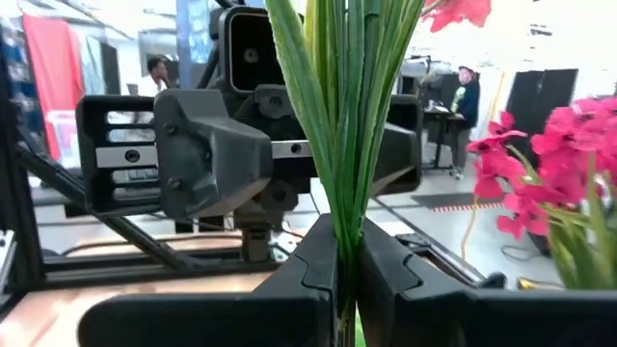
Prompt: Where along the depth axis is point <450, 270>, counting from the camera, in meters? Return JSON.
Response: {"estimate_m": 0.601}

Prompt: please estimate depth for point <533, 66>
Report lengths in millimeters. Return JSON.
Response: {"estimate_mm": 4129}

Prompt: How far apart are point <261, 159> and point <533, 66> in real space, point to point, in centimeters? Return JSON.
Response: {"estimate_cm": 520.1}

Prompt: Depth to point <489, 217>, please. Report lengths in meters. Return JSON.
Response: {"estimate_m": 3.395}

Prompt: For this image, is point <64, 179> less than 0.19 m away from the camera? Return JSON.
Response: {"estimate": false}

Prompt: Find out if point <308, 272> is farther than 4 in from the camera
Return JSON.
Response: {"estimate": false}

